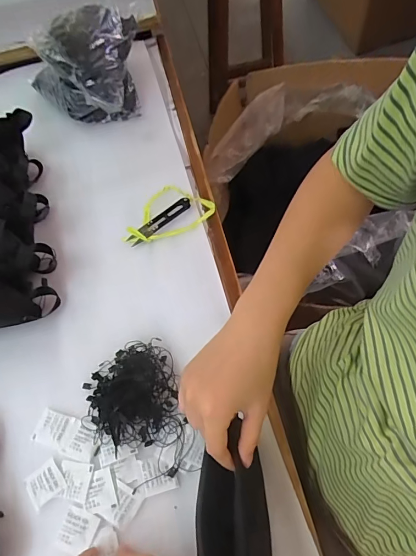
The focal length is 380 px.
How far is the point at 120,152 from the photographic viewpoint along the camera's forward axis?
0.646 meters

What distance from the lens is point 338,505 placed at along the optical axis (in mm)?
368

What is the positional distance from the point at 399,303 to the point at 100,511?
350 mm

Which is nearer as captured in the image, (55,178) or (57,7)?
(55,178)

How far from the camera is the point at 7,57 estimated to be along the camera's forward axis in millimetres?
761

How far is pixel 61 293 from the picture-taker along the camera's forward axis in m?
0.520

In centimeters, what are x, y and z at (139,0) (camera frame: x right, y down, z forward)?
(-13.0, -50.8, 84.3)

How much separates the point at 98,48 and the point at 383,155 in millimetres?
477

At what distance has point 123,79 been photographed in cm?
67.0

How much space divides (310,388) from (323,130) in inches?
34.11

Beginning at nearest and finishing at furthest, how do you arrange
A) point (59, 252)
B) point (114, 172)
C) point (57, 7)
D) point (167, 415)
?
point (167, 415) → point (59, 252) → point (114, 172) → point (57, 7)

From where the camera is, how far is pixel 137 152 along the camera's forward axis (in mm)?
648

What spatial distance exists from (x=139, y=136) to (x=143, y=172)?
6.5cm

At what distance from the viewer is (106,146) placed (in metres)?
0.659

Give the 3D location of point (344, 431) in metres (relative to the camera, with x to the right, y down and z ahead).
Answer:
(0.133, 0.152, 0.353)

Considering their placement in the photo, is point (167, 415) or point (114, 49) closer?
point (167, 415)

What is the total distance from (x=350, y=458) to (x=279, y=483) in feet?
0.266

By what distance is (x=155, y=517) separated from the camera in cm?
36.0

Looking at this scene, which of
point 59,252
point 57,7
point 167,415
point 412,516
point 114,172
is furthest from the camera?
point 57,7

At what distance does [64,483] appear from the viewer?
385 mm

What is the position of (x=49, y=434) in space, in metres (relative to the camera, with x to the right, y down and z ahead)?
(-0.182, 0.181, 0.418)

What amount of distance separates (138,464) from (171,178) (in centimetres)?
42.0
